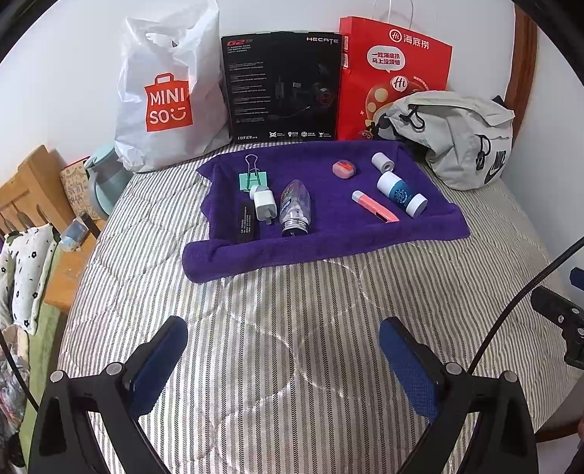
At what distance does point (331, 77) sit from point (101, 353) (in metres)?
0.549

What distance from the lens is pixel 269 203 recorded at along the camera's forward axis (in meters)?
0.293

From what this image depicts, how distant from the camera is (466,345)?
19.3 centimetres

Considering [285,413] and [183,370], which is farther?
[183,370]

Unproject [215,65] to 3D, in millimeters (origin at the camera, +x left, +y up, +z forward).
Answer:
(127, 298, 312)

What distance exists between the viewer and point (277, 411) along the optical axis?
16.6 centimetres

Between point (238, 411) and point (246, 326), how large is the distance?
0.086 metres

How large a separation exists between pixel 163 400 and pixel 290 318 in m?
0.158

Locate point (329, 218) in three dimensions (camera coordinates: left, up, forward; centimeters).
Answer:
(-4.9, 2.5, 31.2)

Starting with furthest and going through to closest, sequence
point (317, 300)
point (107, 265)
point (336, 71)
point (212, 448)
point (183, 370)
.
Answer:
point (336, 71) → point (107, 265) → point (317, 300) → point (183, 370) → point (212, 448)

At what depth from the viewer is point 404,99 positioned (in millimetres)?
332

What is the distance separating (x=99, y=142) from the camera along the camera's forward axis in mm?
455

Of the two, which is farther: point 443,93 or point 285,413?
point 443,93

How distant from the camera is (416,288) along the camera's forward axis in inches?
9.70

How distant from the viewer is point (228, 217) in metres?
0.299

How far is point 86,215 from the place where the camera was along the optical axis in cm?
46.0

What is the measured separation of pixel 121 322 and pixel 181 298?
8.9 centimetres

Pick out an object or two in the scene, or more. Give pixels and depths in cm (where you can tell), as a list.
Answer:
- green binder clip [254, 177]: 34.4 cm
- purple towel [326, 238]: 25.1 cm
- pink stick [375, 212]: 31.2 cm
- small white roll [382, 162]: 36.9 cm
- clear bottle [296, 210]
- black headset box [284, 88]: 37.5 cm
